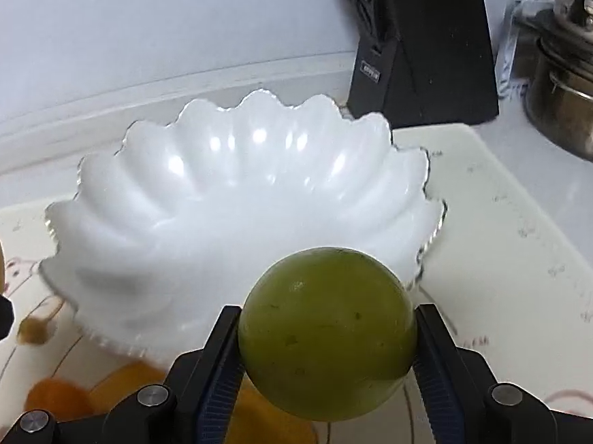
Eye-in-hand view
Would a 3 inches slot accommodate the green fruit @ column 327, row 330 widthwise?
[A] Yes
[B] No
A
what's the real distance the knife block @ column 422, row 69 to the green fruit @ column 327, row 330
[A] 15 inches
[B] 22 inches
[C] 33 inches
A
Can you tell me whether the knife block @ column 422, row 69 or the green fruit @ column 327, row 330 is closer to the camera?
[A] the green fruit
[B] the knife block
A
